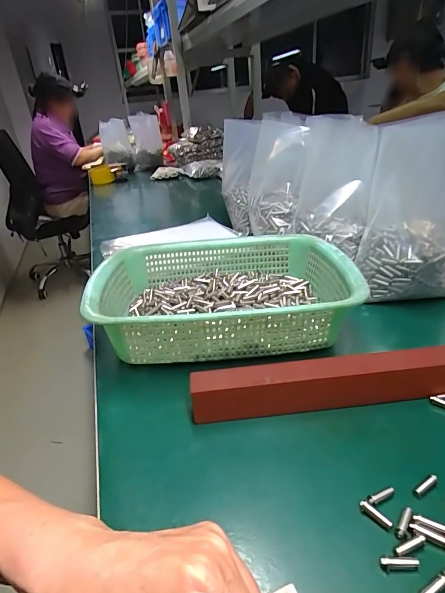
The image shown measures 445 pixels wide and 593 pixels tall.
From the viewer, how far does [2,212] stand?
222.7cm

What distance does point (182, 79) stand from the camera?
54.16 inches

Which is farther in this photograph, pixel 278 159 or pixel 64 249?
pixel 64 249

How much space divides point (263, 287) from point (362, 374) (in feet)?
0.59

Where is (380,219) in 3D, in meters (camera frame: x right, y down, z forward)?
(0.236, -0.114, 0.546)

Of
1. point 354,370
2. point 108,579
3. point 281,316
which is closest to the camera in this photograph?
point 108,579

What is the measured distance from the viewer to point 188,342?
1.207 ft

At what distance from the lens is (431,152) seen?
0.44 meters

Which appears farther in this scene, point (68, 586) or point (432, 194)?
point (432, 194)

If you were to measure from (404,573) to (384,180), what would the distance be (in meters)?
0.45

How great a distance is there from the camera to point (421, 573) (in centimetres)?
21.5

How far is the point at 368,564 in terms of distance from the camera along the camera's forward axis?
0.716 ft

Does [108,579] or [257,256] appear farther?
[257,256]

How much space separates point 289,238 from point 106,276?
262 millimetres

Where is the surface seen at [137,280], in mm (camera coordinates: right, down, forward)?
(-123, -23, 532)

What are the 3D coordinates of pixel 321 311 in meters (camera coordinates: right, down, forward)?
(0.096, 0.014, 0.355)

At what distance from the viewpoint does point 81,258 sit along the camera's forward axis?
2.51 metres

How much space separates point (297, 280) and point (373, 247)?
10.9cm

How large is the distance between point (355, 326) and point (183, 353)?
0.877ft

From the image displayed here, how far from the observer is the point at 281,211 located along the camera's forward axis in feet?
2.15

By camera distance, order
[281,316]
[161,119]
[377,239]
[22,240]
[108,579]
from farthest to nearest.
[22,240] > [161,119] > [377,239] > [281,316] > [108,579]

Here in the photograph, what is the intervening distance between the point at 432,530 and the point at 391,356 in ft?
0.46

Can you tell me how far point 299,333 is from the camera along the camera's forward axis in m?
0.38
